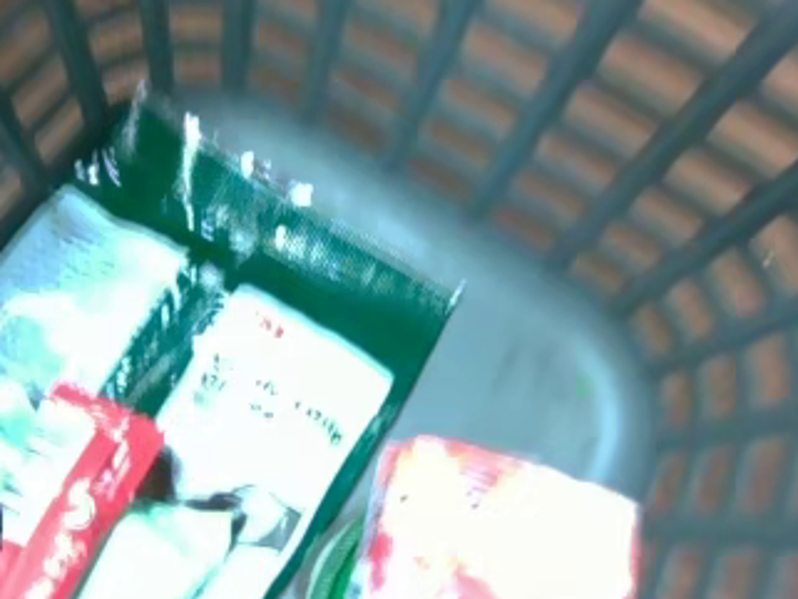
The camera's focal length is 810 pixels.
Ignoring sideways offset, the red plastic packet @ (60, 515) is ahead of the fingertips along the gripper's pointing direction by 3.1 in.
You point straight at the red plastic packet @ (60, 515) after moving 3.6 in to the left and 3.4 in down.
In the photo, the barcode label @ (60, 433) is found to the left of the gripper.
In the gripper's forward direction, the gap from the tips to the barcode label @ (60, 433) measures 3.7 in.
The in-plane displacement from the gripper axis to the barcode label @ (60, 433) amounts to 3.7 in to the left and 2.9 in down.
